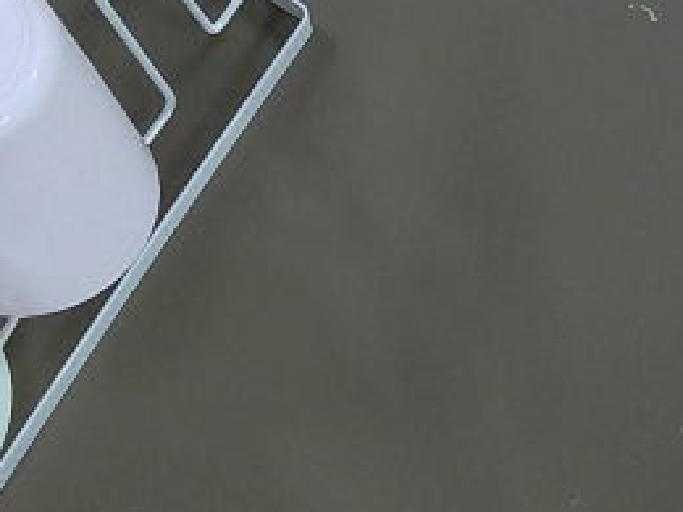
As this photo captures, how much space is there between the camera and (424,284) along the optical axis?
440 millimetres

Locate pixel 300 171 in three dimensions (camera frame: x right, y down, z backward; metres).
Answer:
(-0.015, -0.031, -0.452)

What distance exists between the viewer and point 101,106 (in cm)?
33.1

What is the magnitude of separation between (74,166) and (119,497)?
0.153 metres

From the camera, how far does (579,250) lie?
44.0cm

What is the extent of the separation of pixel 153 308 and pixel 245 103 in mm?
83

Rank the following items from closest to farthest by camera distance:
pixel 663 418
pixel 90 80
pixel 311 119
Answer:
pixel 90 80, pixel 663 418, pixel 311 119

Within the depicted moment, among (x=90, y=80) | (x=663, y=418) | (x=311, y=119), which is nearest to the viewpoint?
(x=90, y=80)

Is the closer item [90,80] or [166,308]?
[90,80]

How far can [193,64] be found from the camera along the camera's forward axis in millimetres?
463

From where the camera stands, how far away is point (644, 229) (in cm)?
44.0

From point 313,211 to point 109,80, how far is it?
92 mm

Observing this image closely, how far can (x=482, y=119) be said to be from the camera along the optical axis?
45.3 cm

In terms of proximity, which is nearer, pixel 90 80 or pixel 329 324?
pixel 90 80

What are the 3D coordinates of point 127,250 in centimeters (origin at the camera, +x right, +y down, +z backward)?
(-6.2, -0.1, -35.7)

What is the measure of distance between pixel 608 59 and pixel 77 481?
0.247 m

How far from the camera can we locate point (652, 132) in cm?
44.8

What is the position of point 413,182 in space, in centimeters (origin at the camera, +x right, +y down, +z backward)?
(2.7, -2.7, -44.9)

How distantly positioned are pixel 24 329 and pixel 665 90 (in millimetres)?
250

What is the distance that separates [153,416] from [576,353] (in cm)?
15.2

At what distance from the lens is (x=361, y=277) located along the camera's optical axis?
44.2 cm

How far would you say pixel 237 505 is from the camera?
42.6cm
